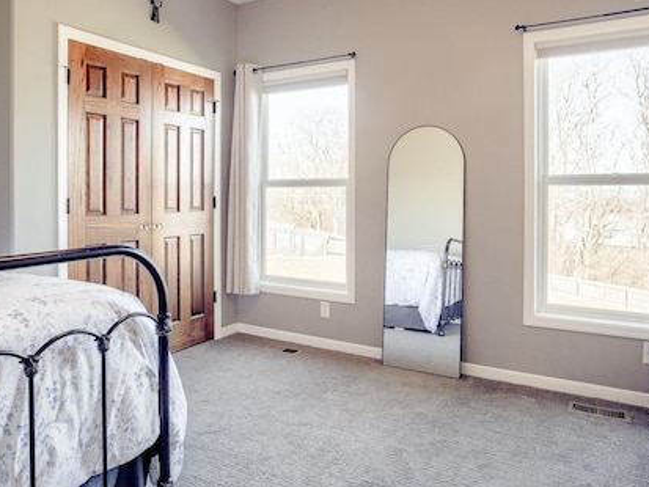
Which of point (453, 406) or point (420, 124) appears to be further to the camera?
point (420, 124)

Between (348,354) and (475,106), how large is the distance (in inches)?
77.6

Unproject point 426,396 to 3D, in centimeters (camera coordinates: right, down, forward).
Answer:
(59, 88, 294)

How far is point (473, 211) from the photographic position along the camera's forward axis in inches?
127

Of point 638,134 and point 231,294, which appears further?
point 231,294

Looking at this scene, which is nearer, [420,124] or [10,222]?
[10,222]

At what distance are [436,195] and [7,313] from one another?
2.59m

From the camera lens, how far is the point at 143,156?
330 centimetres

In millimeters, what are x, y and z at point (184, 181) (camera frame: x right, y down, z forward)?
(-1071, -479, 3659)

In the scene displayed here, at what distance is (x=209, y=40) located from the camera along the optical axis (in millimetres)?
3759

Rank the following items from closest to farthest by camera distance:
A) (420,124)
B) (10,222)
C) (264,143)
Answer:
1. (10,222)
2. (420,124)
3. (264,143)

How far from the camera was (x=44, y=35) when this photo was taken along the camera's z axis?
2.66 m

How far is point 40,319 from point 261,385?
1770 mm

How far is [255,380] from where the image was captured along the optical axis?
3.12m

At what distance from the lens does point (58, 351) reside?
1.51 metres

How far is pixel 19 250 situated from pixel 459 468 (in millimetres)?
2482

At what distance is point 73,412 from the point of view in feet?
5.05

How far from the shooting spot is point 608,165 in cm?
293

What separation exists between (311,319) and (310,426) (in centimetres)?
138

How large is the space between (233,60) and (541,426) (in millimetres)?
3418

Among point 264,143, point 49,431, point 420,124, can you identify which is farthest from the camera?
point 264,143

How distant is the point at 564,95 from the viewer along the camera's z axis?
9.85ft

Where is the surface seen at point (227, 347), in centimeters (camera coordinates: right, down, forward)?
(-75, 79, 379)
